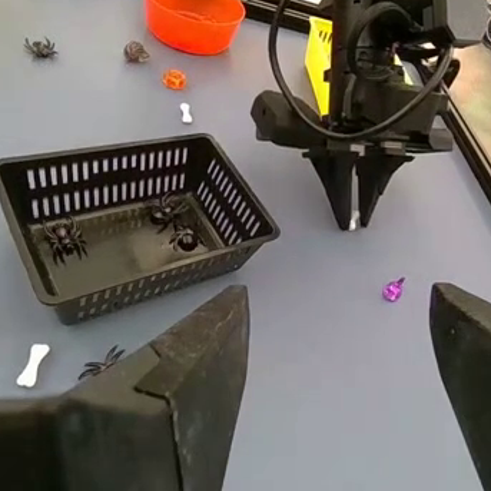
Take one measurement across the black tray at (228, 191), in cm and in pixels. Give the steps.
Actual size ≈ 15.3 cm
Edges: (17, 247), (239, 175)
Size in the image = √((239 - 17)² + (247 - 175)²) = 233 px
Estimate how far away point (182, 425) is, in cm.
6.2
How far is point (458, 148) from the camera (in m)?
0.610
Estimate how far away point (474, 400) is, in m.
0.085
